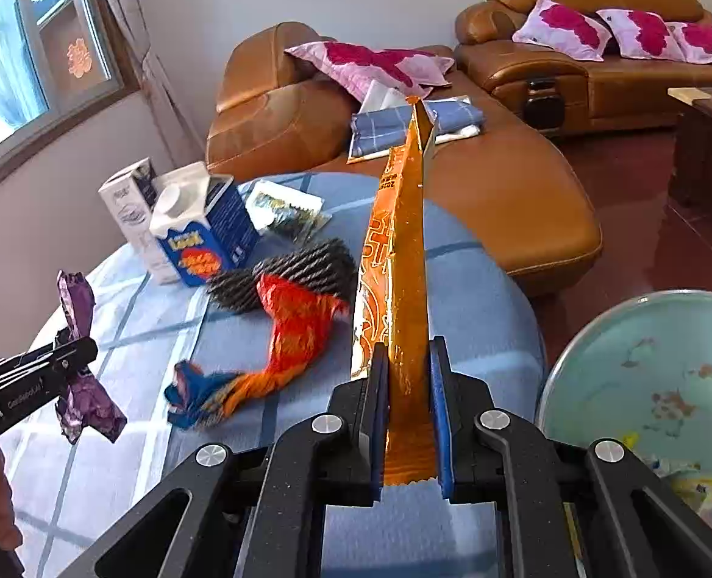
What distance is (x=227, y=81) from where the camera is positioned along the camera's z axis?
1.205 m

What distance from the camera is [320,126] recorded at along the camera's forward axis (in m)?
1.070

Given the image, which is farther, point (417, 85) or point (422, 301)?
point (417, 85)

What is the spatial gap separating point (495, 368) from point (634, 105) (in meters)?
1.886

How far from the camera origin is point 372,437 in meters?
0.078

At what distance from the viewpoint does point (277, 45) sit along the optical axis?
46.28 inches

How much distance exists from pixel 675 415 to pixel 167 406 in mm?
435

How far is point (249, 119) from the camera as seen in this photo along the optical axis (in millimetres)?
1042

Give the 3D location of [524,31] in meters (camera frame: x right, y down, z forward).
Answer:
(0.844, -1.336, 1.478)

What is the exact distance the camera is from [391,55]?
144.6cm

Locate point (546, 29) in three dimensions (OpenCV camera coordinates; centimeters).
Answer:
(93.4, -131.5, 139.3)

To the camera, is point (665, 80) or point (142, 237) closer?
point (142, 237)

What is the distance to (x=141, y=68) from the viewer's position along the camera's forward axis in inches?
71.50

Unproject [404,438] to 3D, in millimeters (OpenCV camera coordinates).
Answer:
(13, 44, 105)

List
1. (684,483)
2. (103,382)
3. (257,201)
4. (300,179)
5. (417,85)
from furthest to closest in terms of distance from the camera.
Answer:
(417,85) > (300,179) > (257,201) > (103,382) > (684,483)

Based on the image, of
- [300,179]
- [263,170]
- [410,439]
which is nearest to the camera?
[410,439]

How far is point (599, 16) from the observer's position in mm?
1428

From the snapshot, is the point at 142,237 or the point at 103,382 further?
the point at 142,237

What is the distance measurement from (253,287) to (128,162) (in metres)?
2.094

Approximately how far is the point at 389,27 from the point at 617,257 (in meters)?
1.950

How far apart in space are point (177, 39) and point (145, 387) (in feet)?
8.657

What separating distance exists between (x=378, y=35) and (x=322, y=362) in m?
2.400

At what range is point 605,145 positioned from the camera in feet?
4.675
